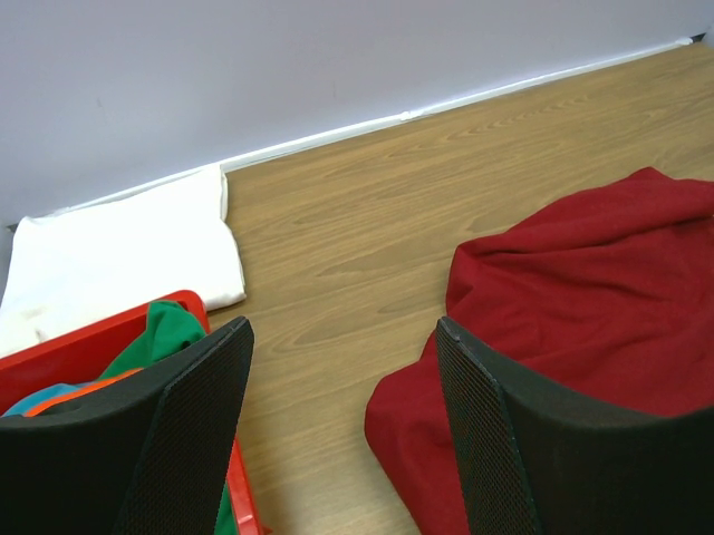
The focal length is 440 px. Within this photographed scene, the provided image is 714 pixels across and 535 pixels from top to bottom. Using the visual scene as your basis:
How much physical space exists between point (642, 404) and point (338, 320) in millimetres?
296

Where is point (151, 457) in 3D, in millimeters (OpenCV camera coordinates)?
(-38, 34, 79)

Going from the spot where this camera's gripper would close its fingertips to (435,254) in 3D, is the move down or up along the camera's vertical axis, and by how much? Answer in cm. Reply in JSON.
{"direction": "up", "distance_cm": 4.0}

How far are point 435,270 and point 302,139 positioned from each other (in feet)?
1.03

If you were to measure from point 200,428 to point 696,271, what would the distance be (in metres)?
0.54

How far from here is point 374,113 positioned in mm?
680

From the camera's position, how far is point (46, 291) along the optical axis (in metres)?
0.49

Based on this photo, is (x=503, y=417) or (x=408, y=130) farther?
(x=408, y=130)

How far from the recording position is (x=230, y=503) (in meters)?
0.33

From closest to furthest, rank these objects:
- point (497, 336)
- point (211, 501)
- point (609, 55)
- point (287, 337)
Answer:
point (211, 501) < point (497, 336) < point (287, 337) < point (609, 55)

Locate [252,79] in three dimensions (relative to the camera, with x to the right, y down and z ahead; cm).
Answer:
(-14.4, -26.0, 58.5)

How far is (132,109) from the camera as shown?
1.857 ft

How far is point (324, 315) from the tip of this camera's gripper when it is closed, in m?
0.33

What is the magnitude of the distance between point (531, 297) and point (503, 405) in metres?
0.41

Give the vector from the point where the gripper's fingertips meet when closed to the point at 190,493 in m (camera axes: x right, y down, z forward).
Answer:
(-0.032, 0.030, -0.053)

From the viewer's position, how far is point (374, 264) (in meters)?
0.51

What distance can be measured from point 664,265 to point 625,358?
11.4 centimetres

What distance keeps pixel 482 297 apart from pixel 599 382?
0.13 m

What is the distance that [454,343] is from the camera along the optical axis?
0.12 meters

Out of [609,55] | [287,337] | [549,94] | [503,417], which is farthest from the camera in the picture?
[609,55]

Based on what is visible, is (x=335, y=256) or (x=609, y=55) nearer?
(x=335, y=256)

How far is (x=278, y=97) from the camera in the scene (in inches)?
24.20

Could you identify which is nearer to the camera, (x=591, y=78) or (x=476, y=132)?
(x=476, y=132)

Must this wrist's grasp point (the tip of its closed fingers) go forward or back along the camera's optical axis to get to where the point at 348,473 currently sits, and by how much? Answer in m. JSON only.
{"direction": "forward", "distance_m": 0.230}

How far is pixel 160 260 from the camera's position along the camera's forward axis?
1.679ft

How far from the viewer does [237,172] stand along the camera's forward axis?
0.64m

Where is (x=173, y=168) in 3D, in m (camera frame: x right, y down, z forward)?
(-0.278, -0.155, 0.648)
